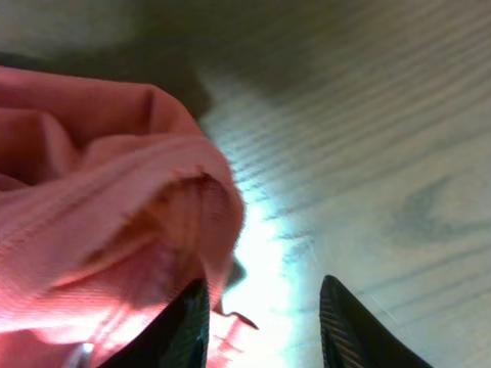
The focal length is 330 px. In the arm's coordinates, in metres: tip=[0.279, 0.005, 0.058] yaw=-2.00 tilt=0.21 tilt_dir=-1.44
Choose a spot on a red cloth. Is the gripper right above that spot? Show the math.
Red cloth: pixel (92, 208)
Going straight down, the gripper lands at: (237, 208)
Gap right in the image ≈ -0.050 m
Gap up in the image ≈ 0.023 m
Image right, in the arm's axes = (cos(yaw), sin(yaw)) = (cos(-2.00), sin(-2.00)) = (-0.416, -0.909)
Image up, in the arm's axes = (-sin(yaw), cos(yaw)) = (0.909, -0.416)
Move = gap right · image right + gap up · image up = -0.050 · (-0.416, -0.909) + 0.023 · (0.909, -0.416) = (0.042, 0.036) m
Goal = tip + move = (0.279, 0.005) + (0.042, 0.036) = (0.321, 0.041) m
Length of the move = √(0.042² + 0.036²) = 0.055 m
Lined up (within 0.02 m)? 0.055 ≥ 0.02, so no
